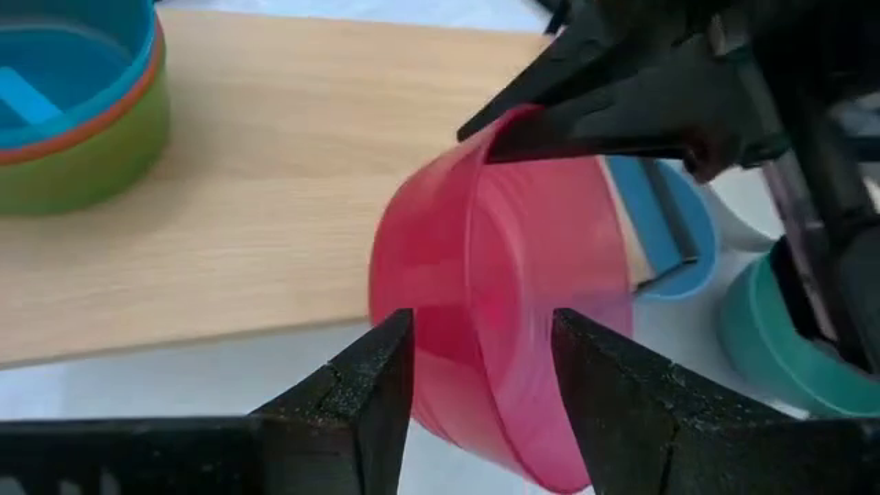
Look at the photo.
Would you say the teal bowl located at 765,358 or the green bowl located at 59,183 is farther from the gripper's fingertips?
teal bowl
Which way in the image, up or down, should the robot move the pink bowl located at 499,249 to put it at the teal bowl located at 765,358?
down
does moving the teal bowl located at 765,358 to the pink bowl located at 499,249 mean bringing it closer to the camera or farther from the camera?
closer
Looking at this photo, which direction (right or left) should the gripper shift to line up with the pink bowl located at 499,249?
right
